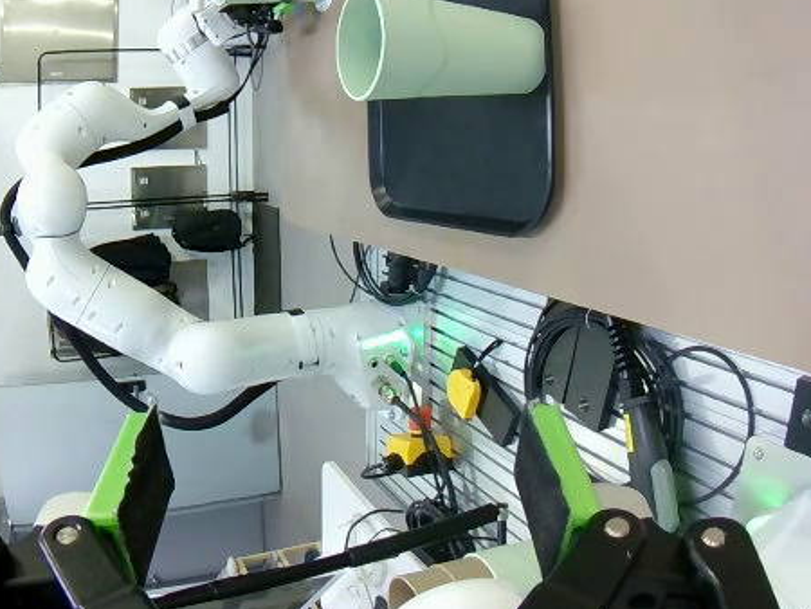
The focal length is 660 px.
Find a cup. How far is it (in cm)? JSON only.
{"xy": [406, 45], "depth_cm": 44.6}
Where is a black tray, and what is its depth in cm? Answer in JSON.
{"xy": [455, 163], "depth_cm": 65.4}
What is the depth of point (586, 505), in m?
0.10
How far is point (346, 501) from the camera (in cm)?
121.2
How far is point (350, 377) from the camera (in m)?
1.04
